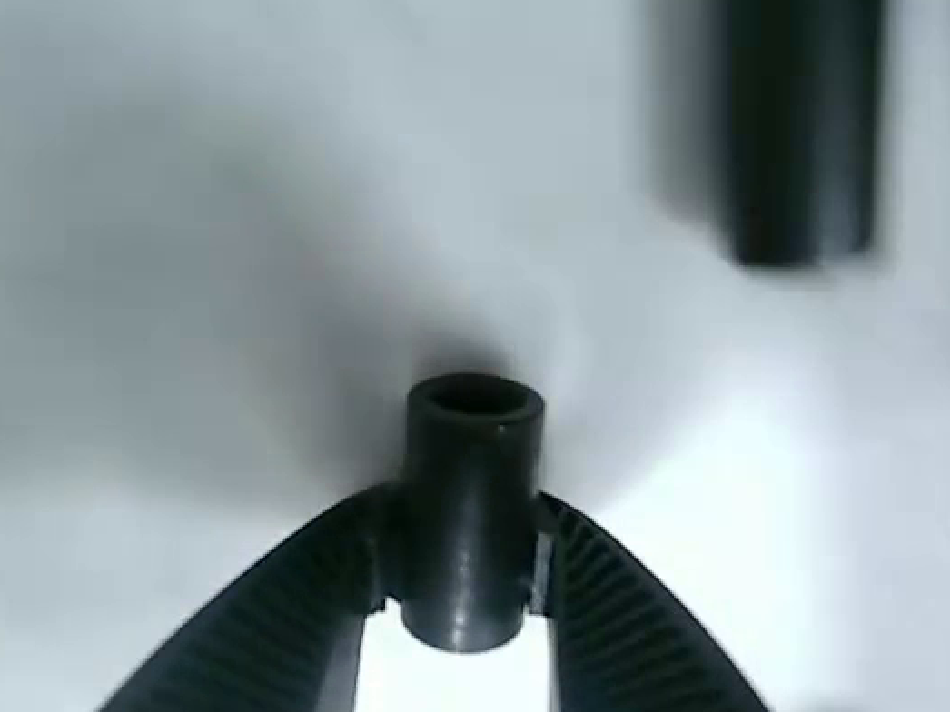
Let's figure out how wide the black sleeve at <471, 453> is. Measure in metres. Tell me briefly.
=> About 0.020 metres, judging by the image.
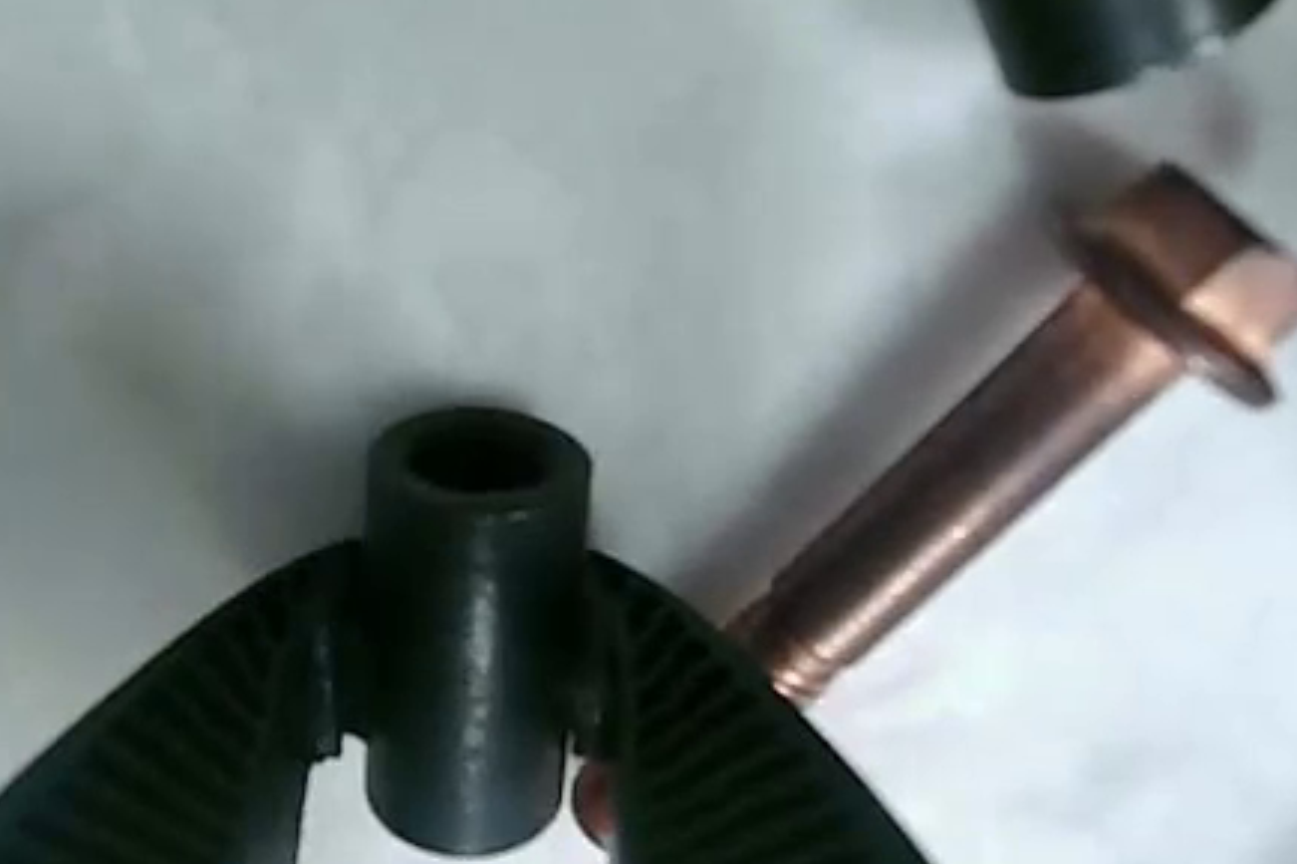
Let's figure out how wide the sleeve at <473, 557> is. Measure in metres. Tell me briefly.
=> About 0.021 metres, judging by the image.
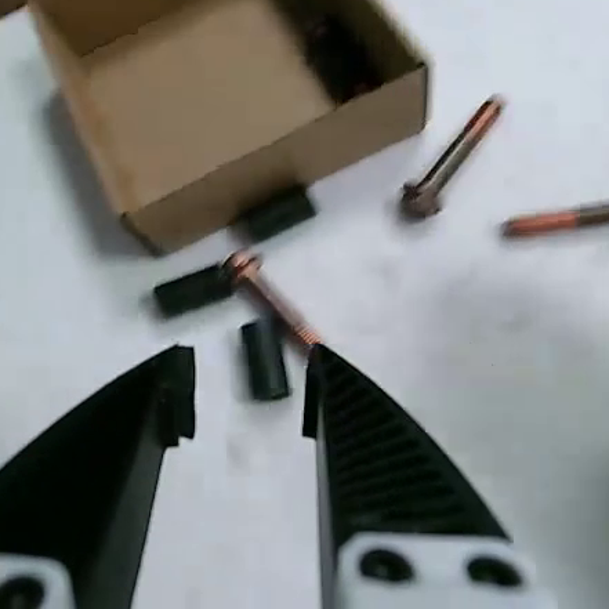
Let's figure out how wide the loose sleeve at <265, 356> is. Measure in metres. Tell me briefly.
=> About 0.017 metres, judging by the image.
